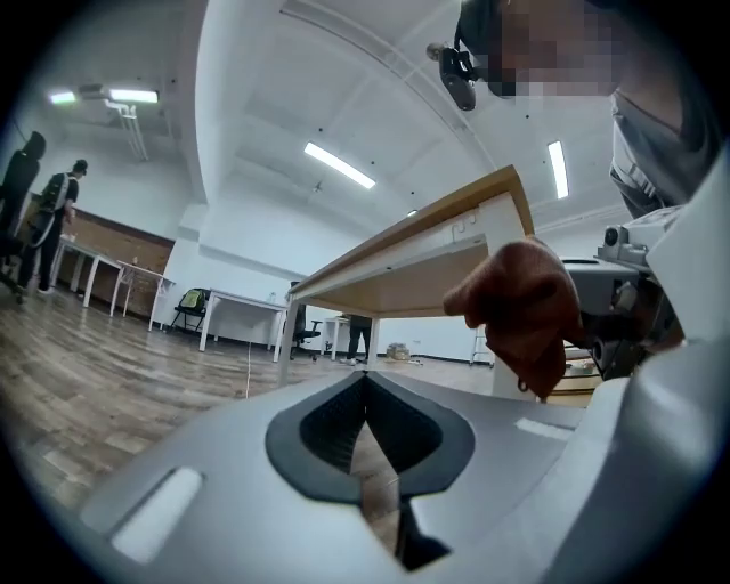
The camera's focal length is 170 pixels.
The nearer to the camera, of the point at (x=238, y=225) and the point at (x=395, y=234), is the point at (x=395, y=234).
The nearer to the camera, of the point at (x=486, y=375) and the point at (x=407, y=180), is the point at (x=486, y=375).
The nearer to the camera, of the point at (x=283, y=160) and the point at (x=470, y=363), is the point at (x=283, y=160).
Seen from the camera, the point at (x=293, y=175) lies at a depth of 2.76 m.
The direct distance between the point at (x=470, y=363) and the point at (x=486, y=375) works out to 1.06 m.
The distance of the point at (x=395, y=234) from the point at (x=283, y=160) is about 3.34 m.
